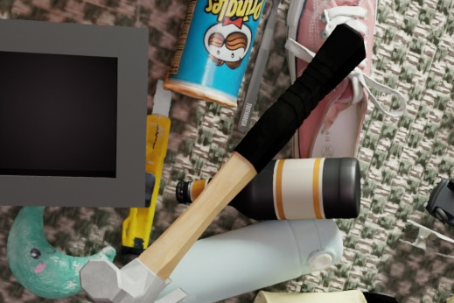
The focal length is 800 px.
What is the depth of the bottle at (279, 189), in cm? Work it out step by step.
Edge pixels: (175, 191), (361, 187)
Physical size across the line of sight ≈ 18.3 cm
Size in the image = √((361 - 175)² + (191 - 187)²) = 186 px
Distance = focal length × physical size / size in the image = 800 × 18.3 / 186 = 78.7 cm
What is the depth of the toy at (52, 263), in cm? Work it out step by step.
Edge pixels: (20, 209), (111, 262)
Physical size across the line of sight ≈ 10.4 cm
Size in the image = √((111 - 20)² + (262 - 209)²) = 105 px
Distance = focal length × physical size / size in the image = 800 × 10.4 / 105 = 79.2 cm
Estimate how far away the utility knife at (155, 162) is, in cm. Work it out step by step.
Edge pixels: (162, 80), (127, 253)
Physical size across the line of sight ≈ 17.7 cm
Size in the image = √((162 - 127)² + (253 - 80)²) = 177 px
Distance = focal length × physical size / size in the image = 800 × 17.7 / 177 = 80.0 cm
